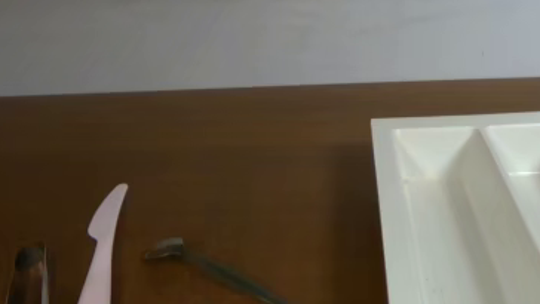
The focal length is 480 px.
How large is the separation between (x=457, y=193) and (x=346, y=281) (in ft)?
0.44

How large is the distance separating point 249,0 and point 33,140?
0.28 metres

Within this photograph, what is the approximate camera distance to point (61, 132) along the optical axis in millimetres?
581

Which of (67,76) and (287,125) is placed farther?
(67,76)

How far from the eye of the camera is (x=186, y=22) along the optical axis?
1.955ft

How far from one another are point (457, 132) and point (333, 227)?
132 mm

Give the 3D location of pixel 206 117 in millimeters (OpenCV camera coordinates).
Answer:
(-69, -39, 570)

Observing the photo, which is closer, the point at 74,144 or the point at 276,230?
the point at 276,230

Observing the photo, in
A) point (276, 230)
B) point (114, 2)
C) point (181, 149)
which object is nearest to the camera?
point (276, 230)

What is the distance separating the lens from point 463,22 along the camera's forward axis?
537 mm

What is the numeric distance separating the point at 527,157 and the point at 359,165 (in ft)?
0.49

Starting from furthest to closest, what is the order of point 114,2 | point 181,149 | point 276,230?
point 114,2 > point 181,149 > point 276,230

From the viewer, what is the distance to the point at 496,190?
34.0 cm

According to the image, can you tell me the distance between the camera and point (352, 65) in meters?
0.59

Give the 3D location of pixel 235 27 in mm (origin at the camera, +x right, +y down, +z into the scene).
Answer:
(-38, -148, 588)

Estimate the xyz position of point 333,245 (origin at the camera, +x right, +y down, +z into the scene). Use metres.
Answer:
(0.048, 0.070, 0.358)

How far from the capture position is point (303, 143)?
49.1cm

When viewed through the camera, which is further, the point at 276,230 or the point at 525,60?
the point at 525,60

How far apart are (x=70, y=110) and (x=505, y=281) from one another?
0.53m

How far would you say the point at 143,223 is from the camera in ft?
1.37

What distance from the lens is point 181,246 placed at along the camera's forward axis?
0.38m

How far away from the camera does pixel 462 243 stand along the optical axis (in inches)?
13.43
